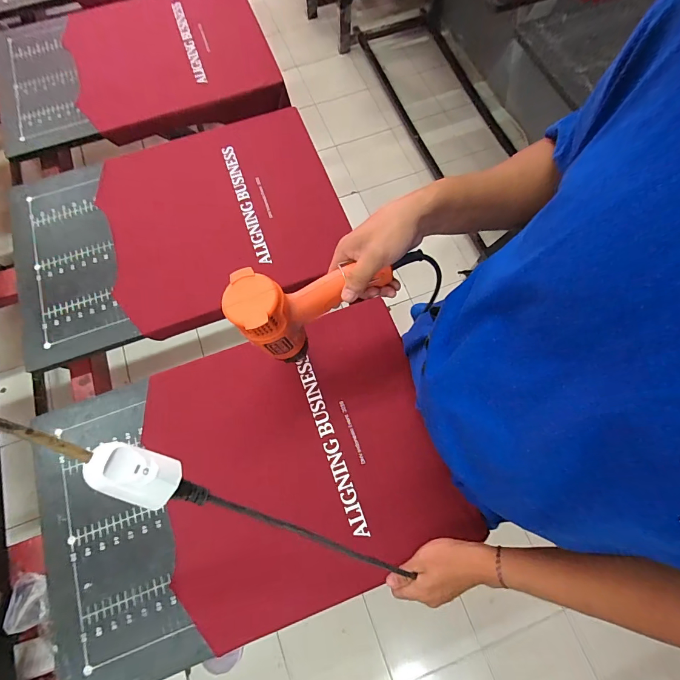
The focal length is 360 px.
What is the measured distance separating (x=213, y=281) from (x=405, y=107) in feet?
6.577

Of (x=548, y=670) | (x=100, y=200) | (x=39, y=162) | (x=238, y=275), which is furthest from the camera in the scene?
(x=548, y=670)

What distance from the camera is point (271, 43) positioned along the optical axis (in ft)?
6.938

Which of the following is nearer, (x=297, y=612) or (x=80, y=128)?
(x=297, y=612)

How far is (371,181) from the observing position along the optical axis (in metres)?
1.836

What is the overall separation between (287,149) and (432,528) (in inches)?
28.24

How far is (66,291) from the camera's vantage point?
63.8 centimetres

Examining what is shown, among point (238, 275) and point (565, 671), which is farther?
point (565, 671)

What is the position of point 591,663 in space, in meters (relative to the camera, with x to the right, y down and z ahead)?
(0.888, 1.143, 1.247)

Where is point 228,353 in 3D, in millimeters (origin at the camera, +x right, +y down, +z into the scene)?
(-188, 23, 599)

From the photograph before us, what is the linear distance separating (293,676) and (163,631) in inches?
42.07

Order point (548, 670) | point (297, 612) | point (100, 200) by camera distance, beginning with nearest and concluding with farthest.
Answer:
point (297, 612) → point (100, 200) → point (548, 670)

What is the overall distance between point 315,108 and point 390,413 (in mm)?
1930

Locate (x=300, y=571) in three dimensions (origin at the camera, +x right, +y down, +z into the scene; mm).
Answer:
(-56, 329, 501)

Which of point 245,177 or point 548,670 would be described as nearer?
point 245,177

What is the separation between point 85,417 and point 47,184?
1.648 ft

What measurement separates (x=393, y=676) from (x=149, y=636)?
1146 millimetres

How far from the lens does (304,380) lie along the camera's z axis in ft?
1.889

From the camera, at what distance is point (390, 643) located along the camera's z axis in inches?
50.67

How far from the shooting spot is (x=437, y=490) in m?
0.517

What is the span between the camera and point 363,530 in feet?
1.649

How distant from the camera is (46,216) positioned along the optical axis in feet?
2.261

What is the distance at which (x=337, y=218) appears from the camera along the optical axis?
66.5cm
